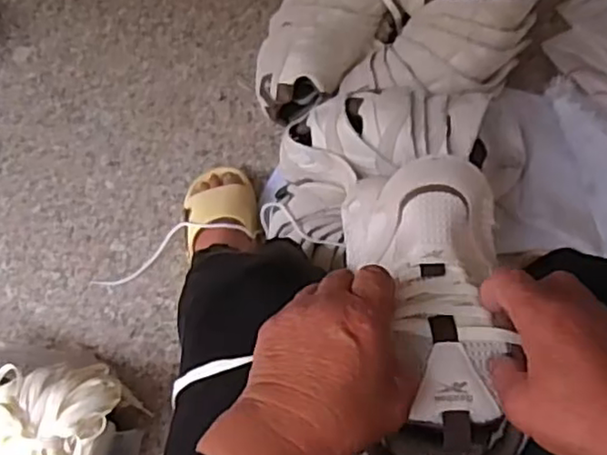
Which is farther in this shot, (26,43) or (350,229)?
(26,43)

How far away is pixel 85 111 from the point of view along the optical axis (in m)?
1.05

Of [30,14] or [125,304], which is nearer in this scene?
[125,304]

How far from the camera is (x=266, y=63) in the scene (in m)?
0.97

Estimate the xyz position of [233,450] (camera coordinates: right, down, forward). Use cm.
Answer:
(-3.5, 11.2, 32.4)

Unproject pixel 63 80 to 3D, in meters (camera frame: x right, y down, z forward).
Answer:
(-0.395, -0.241, 1.073)

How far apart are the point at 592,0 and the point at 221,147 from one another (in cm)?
64.6

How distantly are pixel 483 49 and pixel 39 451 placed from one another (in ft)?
2.45

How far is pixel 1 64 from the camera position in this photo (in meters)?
1.09

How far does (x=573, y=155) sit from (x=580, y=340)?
2.200 ft

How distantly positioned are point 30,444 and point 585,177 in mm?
774

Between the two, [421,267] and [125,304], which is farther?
[125,304]

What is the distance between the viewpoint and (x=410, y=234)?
454 mm

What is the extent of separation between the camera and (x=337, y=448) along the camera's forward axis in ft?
1.10

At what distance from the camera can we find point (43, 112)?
1049mm

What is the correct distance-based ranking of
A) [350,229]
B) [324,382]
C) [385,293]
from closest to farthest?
1. [324,382]
2. [385,293]
3. [350,229]

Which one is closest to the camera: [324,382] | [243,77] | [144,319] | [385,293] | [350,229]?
[324,382]

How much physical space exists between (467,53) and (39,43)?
0.70 meters

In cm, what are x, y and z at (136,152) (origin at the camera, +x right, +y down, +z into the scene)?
(-25.8, -11.6, 101.5)

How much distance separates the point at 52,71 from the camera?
1080 mm

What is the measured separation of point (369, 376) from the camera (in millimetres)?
349

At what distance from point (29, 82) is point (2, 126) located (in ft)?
0.30

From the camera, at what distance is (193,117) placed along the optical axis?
3.419 feet
